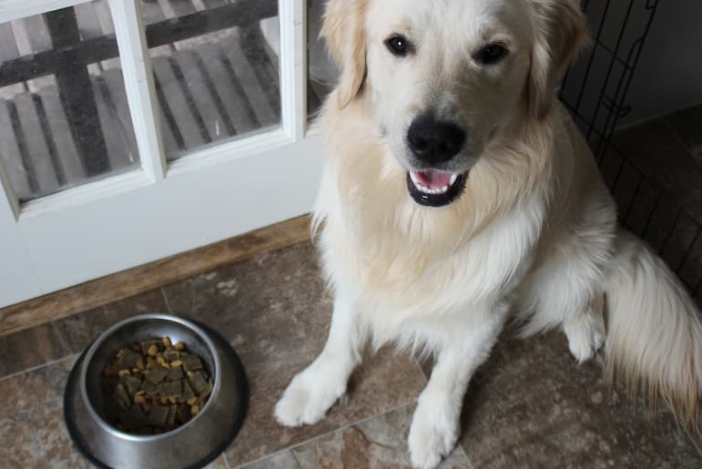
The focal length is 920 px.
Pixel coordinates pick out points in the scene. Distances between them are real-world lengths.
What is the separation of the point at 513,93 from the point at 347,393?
821 millimetres

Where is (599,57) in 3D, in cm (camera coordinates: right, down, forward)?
(58, -42, 217)

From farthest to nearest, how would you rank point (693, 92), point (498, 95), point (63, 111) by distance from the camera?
point (693, 92)
point (63, 111)
point (498, 95)

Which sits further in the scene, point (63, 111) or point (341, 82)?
point (63, 111)

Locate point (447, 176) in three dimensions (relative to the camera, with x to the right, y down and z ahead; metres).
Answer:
(0.15, -0.09, 1.42)

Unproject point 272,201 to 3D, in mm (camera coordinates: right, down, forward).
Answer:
(-179, -75, 2113)

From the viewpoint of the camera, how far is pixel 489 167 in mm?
1454

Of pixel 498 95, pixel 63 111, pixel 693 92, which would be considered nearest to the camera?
pixel 498 95

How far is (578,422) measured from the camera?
1.93m

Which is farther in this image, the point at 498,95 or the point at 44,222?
the point at 44,222

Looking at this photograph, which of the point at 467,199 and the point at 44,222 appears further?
the point at 44,222

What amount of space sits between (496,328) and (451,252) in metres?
0.23

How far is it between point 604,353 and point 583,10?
2.46 ft

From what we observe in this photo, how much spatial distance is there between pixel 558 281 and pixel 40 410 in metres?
1.08

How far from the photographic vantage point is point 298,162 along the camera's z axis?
79.9 inches

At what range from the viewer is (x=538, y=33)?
1.35 m

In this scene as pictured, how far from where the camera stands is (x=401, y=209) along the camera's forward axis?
5.08 ft

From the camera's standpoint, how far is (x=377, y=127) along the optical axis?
4.70 feet

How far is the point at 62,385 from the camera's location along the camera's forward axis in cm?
192

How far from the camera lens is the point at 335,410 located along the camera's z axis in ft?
6.27

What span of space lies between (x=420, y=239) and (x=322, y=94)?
519mm

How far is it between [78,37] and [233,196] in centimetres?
56

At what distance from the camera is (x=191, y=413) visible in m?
1.85
